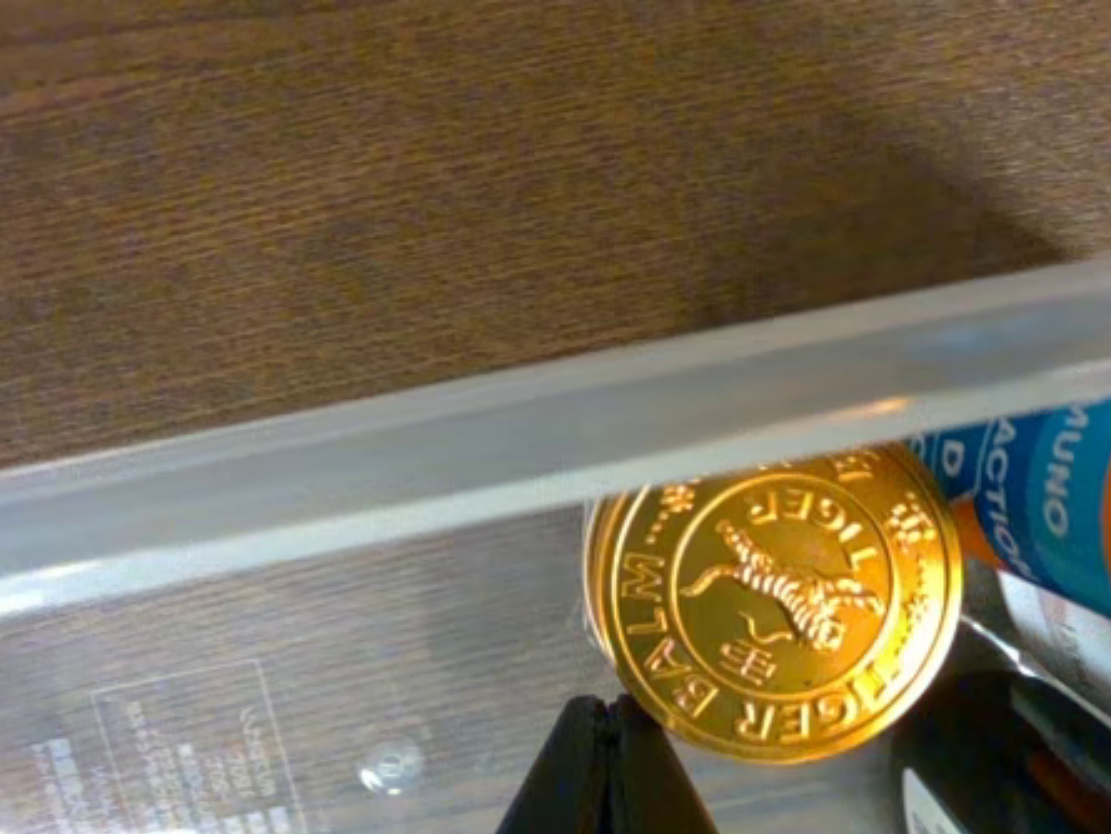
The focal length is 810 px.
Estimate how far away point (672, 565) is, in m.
0.090
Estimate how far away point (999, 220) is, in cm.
13.5
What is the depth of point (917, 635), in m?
0.091
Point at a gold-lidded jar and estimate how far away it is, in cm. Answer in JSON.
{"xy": [772, 573], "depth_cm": 9.0}
